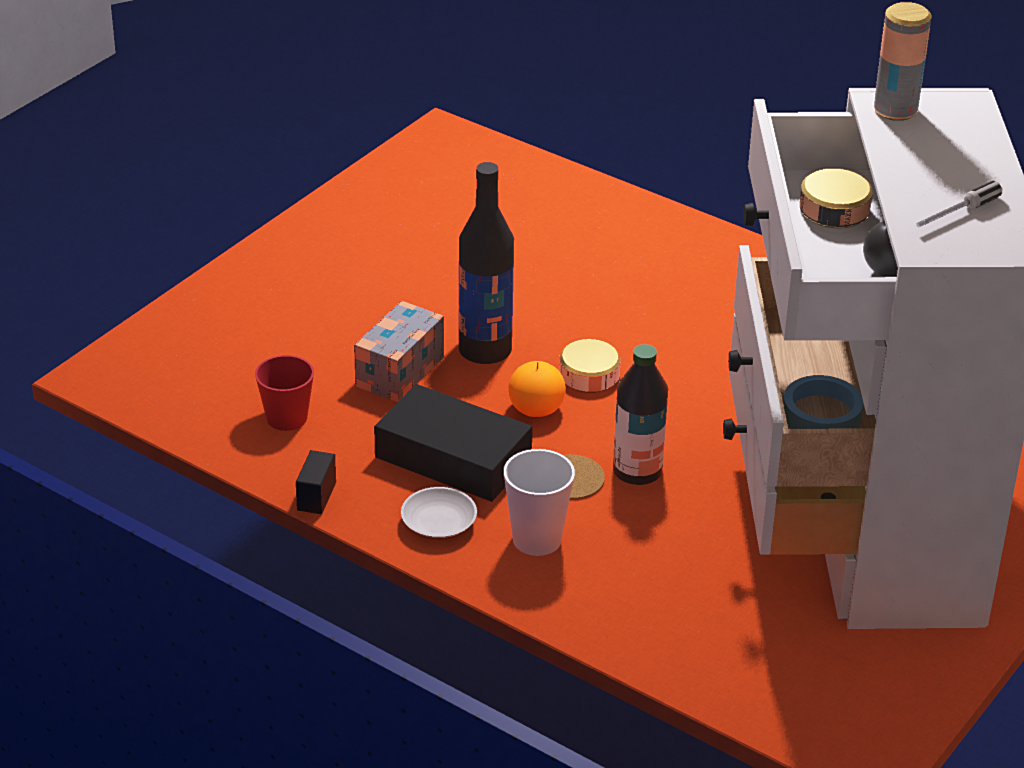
Q: how far away is the bottle seen at x=486, y=275 from the camera in this shot
Use metres. Roughly is fine.
A: 3.2 m
Q: Give an estimate of the distance between the bowl seen at x=438, y=512 and the can seen at x=835, y=198. Use metres. Roughly is fine.
A: 0.7 m
Q: need distance the cup seen at x=285, y=390 to the bottle seen at x=486, y=275
Use metres. Roughly is fine.
A: 0.3 m
Q: Okay, the surface at x=42, y=63 versus the cup seen at x=285, y=390: which one's closer to the camera?
A: the cup seen at x=285, y=390
Q: Is the can seen at x=835, y=198 in excess of 7 m from the lens? Answer yes or no.
A: no
Q: Could you work out the distance between the surface at x=655, y=624 and the surface at x=831, y=211 (metres)? Roughly is fine.
A: 0.5 m
